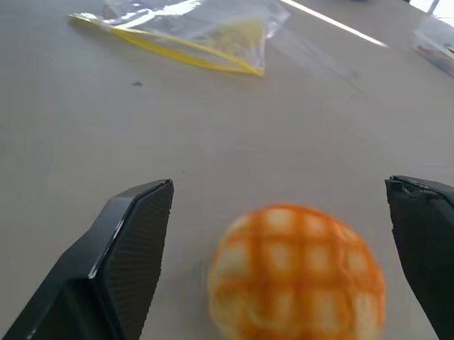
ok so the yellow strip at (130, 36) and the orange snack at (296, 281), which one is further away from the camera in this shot The yellow strip.
